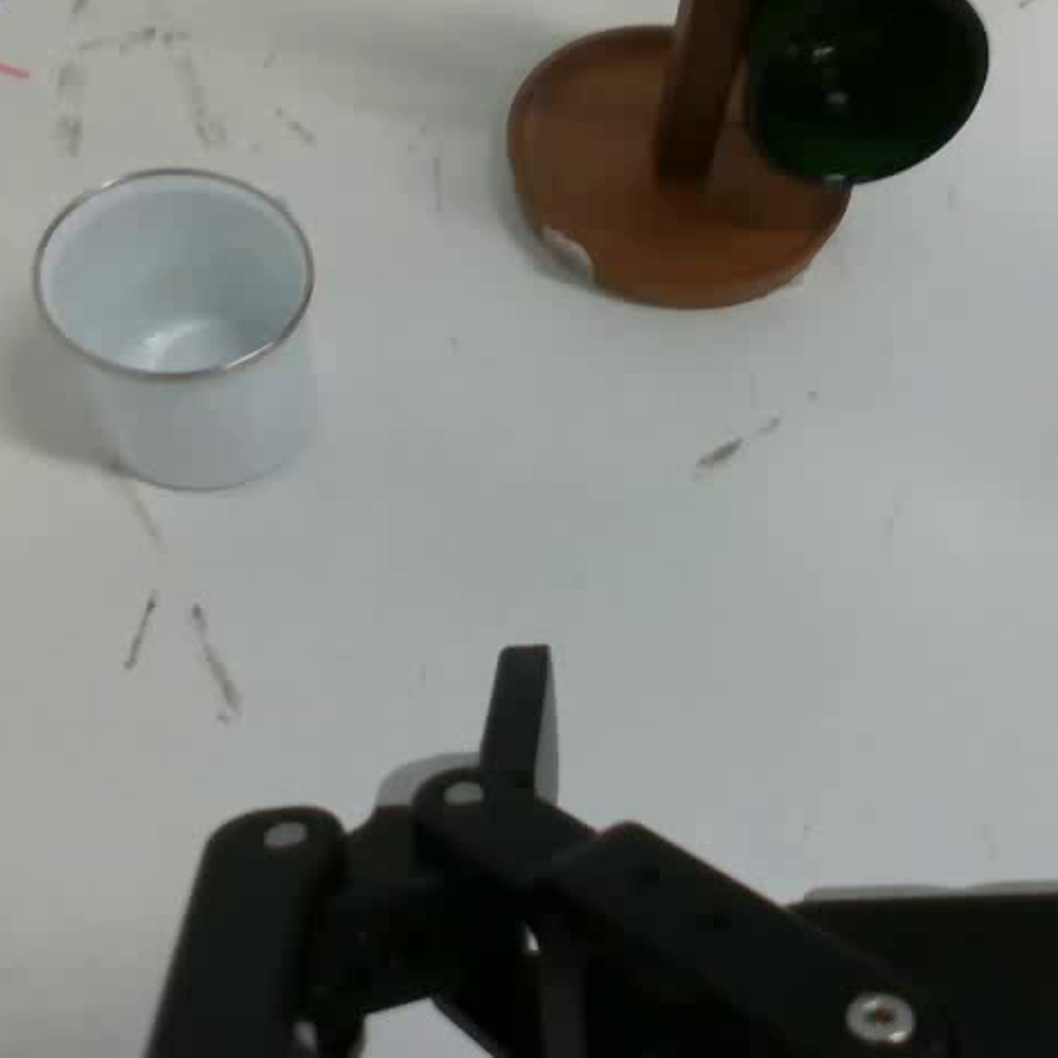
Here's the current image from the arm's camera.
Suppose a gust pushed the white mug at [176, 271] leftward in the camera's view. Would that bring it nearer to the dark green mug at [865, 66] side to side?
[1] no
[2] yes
[1] no
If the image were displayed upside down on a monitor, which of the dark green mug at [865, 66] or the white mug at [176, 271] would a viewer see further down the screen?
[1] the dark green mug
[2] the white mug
[1] the dark green mug
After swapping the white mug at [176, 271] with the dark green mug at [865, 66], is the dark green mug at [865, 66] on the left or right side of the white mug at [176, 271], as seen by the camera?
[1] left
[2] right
[1] left
